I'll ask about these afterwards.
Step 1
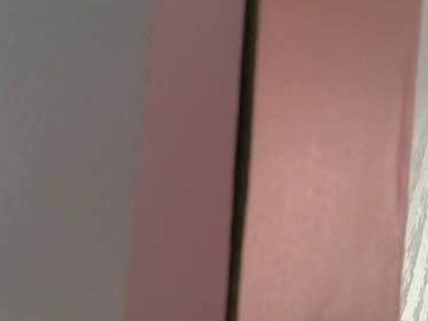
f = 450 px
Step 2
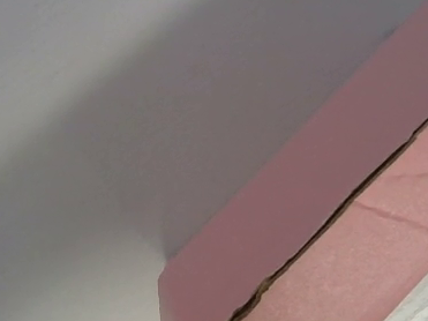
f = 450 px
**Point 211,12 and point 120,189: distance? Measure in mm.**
94 mm

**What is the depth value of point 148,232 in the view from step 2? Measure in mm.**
204 mm

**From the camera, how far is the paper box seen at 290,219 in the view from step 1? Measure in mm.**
73 mm

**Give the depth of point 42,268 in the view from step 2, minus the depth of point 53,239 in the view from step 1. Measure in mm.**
34 mm

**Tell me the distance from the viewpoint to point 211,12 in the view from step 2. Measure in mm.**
223 mm

